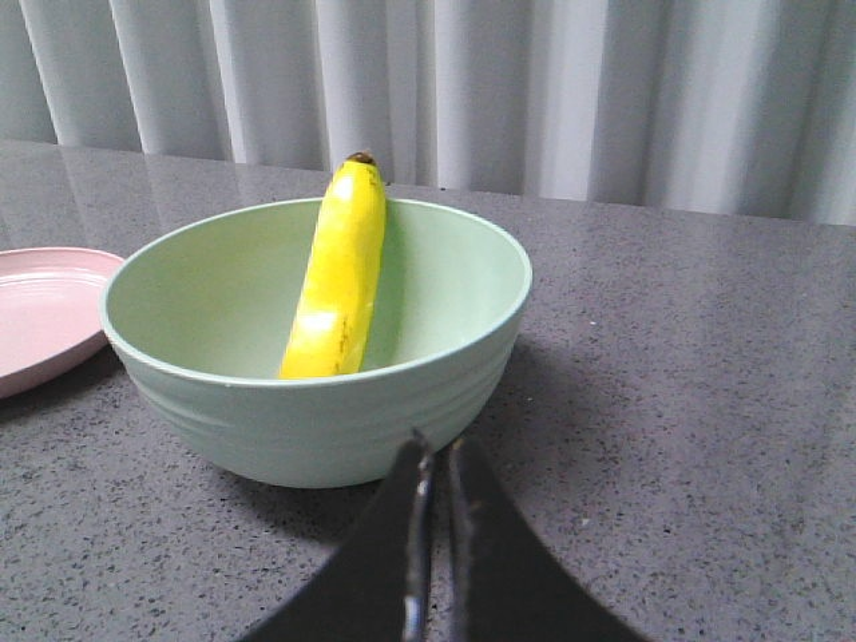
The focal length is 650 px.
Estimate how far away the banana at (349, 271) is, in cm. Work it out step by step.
Physical span ≈ 3.8 cm
Endpoints: (309, 261), (378, 279)
Span in pixels = √((378 − 309)² + (279 − 261)²) = 71 px
Depth = focal length × physical span / span in pixels = 650 × 3.8 / 71 = 34.8 cm
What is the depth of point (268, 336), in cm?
38.4
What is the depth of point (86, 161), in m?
0.829
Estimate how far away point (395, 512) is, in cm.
8.8
